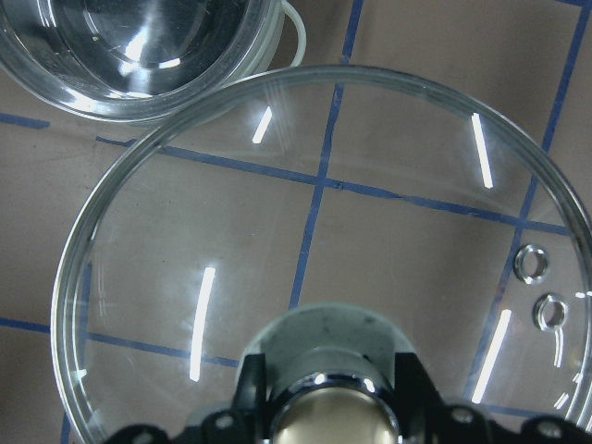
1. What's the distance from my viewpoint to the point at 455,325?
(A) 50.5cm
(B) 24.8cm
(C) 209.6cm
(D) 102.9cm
(A)
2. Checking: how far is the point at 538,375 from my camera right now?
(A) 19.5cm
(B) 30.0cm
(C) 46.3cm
(C)
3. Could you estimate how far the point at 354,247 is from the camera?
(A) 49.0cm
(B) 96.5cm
(A)
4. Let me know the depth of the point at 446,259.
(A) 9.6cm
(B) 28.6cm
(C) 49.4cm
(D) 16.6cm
(C)
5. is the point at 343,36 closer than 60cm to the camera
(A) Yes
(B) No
(A)
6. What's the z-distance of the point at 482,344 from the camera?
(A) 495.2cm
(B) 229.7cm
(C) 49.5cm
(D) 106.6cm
(C)
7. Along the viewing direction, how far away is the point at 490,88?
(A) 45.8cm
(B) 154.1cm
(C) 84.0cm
(A)
